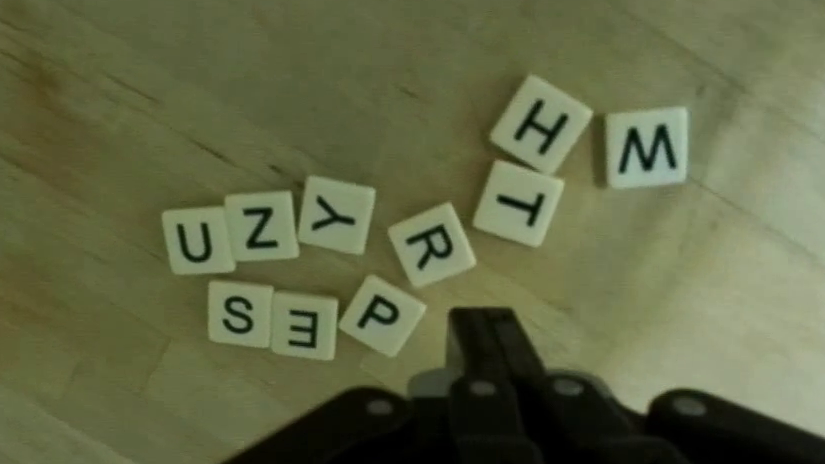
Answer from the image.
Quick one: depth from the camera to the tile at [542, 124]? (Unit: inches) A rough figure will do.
approximately 7 in

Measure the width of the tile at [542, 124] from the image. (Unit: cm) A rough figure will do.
approximately 2 cm

